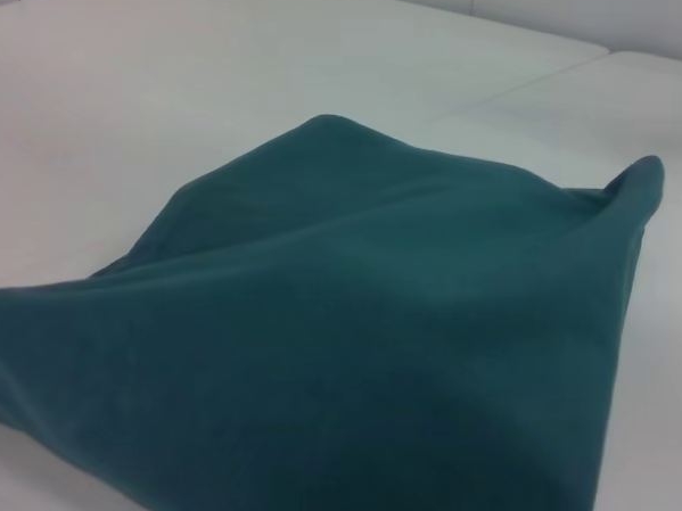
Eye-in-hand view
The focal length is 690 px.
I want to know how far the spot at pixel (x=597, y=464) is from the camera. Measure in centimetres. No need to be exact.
24cm or so.

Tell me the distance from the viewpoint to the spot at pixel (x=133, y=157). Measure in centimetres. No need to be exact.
46cm from the camera.

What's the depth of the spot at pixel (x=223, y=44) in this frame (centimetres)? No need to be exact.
The spot at pixel (x=223, y=44) sits about 71cm away.

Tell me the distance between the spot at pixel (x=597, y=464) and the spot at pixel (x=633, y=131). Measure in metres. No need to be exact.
Close to 0.37m.

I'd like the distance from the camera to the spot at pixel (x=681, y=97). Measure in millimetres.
621mm or so.

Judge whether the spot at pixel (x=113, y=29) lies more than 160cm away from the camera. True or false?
False.

